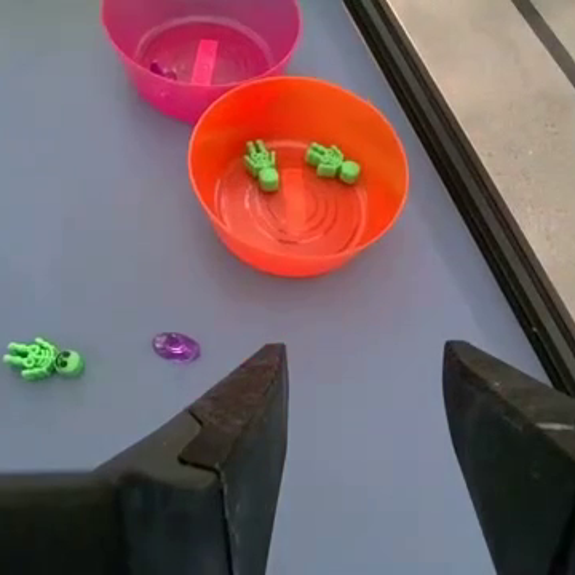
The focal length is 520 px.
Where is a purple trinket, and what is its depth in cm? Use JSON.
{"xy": [176, 345], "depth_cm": 26.8}
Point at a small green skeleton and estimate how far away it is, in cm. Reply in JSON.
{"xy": [37, 358], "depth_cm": 24.8}
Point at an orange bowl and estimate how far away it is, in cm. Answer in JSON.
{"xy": [296, 229], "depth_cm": 30.7}
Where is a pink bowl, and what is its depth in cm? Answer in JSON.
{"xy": [197, 47], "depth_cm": 35.2}
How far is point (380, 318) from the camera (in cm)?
29.6
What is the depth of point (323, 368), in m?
0.28
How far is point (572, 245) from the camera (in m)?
1.38
